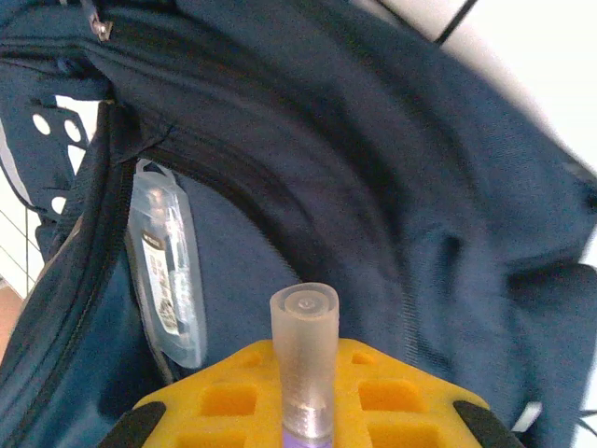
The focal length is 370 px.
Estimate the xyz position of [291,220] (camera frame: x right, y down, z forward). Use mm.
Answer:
(-3, -4, 185)

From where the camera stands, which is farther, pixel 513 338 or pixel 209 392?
pixel 513 338

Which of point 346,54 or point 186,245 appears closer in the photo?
point 346,54

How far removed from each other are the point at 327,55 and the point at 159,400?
0.489 ft

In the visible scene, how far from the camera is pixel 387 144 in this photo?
0.544ft

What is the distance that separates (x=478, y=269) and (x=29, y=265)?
0.634m

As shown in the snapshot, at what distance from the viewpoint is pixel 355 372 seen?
7.3 cm

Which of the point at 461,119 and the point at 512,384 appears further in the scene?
the point at 512,384

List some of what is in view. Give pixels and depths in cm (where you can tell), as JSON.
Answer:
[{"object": "backpack", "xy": [420, 140], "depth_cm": 16.2}, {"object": "clear cap", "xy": [303, 336]}, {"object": "clear labelled packet", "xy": [168, 271]}]

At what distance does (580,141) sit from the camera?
0.158 m

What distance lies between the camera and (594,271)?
0.172 m

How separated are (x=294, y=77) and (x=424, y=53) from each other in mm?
58

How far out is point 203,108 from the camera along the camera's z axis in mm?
179

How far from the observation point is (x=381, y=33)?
6.27 inches

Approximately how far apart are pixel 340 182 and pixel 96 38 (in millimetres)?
149

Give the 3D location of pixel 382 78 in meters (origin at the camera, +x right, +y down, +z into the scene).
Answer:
(0.037, -0.065, 0.159)

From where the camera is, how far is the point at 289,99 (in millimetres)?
170

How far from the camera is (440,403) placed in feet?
0.204
